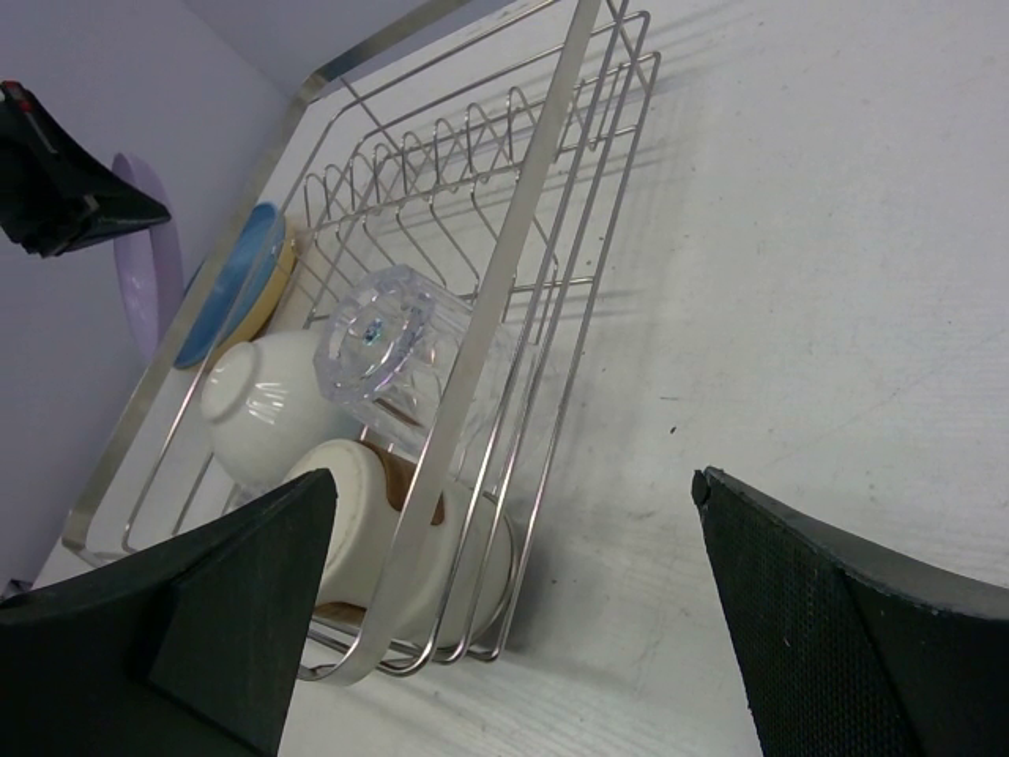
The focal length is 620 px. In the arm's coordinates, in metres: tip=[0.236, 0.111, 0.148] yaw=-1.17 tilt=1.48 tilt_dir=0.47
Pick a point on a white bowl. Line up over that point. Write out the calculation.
White bowl: pixel (264, 409)
Where the gripper would land: (727, 592)
Error right in the picture ≈ -0.224 m
Error up in the picture ≈ 0.123 m
Picture right, in the arm's axes = (cos(yaw), sin(yaw)) = (cos(-1.17), sin(-1.17)) = (0.390, -0.921)
Picture up, in the arm's axes = (-sin(yaw), cos(yaw)) = (0.921, 0.390)
Move = error right × picture right + error up × picture up = -0.224 × (0.390, -0.921) + 0.123 × (0.921, 0.390) = (0.026, 0.254) m
New position = tip + move = (0.236, 0.111) + (0.026, 0.254) = (0.262, 0.365) m
Distance to move = √(0.026² + 0.254²) = 0.255 m
Lined up to begin with (within 0.02 m)? 0.255 ≥ 0.02, so no
